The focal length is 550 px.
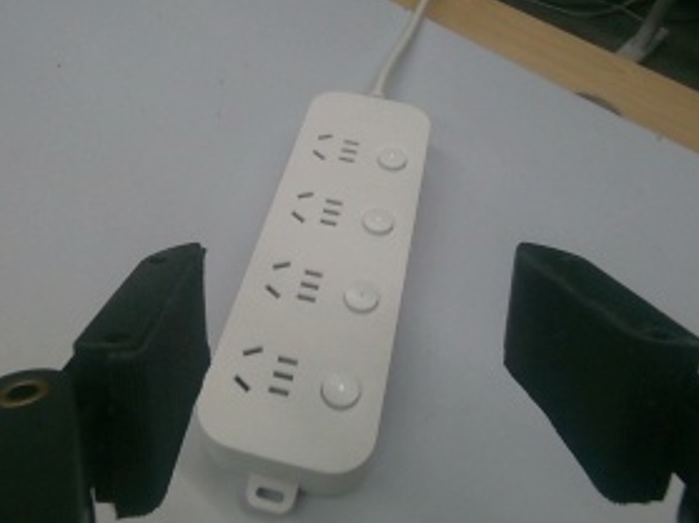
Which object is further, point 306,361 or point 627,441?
point 306,361

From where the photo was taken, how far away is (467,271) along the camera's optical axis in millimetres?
280

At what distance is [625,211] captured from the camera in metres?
0.31

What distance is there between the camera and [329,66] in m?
0.36

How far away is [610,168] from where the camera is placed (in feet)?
1.09

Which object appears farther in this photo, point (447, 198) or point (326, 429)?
point (447, 198)

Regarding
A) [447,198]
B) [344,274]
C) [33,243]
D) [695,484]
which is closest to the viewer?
[695,484]

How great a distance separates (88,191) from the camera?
0.28 metres

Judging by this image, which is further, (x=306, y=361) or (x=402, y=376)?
(x=402, y=376)

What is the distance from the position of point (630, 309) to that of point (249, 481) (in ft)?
0.54

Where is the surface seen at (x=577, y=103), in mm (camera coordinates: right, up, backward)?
(144, 101, -360)

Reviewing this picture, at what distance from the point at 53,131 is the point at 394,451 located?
0.26 meters

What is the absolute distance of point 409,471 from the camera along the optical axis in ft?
0.73

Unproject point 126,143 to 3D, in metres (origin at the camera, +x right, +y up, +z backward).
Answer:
(-0.130, 0.069, -0.304)

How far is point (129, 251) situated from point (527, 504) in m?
0.21

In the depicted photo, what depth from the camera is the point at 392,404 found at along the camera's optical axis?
23.6 centimetres

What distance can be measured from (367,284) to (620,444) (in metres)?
0.15

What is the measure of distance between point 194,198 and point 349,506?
0.560 feet

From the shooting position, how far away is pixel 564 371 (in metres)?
0.09

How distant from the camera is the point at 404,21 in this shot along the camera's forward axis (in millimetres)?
394

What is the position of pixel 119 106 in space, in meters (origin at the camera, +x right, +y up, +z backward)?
(-0.143, 0.096, -0.321)

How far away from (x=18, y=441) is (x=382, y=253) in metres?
0.19

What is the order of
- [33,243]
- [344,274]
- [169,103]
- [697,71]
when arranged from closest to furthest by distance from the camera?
[344,274] → [33,243] → [169,103] → [697,71]
